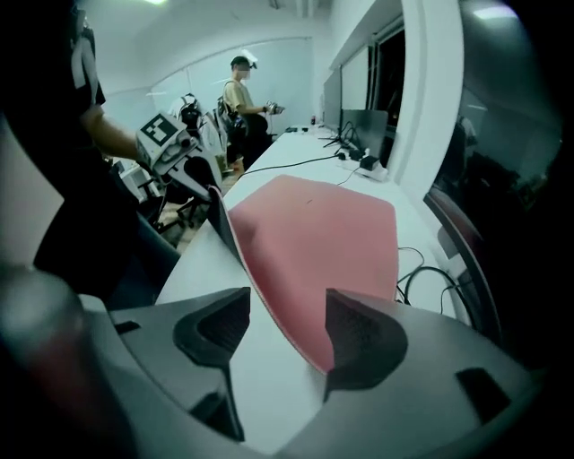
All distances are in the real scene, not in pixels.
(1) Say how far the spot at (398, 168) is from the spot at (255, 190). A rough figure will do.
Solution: 61 cm
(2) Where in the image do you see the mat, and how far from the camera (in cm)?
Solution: (315, 232), 28 cm
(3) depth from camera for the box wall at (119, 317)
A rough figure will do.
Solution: I can't spot any box wall.
